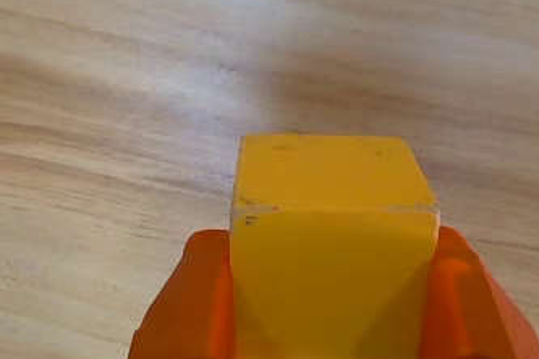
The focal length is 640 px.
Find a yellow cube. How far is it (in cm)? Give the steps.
Position in the image: (335, 212)
Endpoints: (230, 253), (432, 253)
Apparent span = 432 - 230 = 202 px
Real span ≈ 3.9 cm
Distance = focal length * real span / apparent span = 640 * 3.9 / 202 = 12.4 cm
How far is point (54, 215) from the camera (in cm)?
21.6
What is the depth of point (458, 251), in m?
0.13
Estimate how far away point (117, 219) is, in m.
0.21
